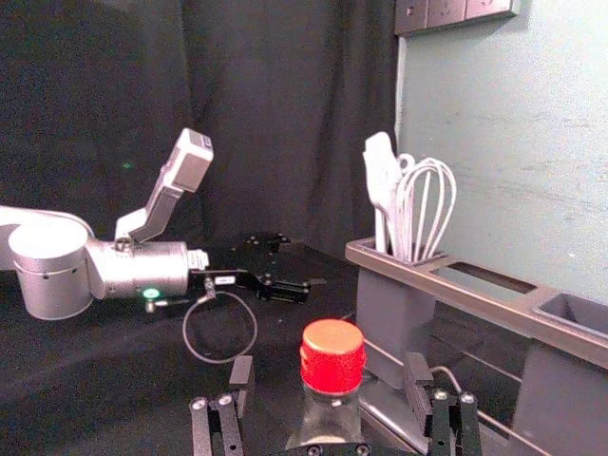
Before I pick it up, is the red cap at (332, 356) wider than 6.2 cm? Nope.
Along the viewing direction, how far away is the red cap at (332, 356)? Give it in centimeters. 16.5 cm.
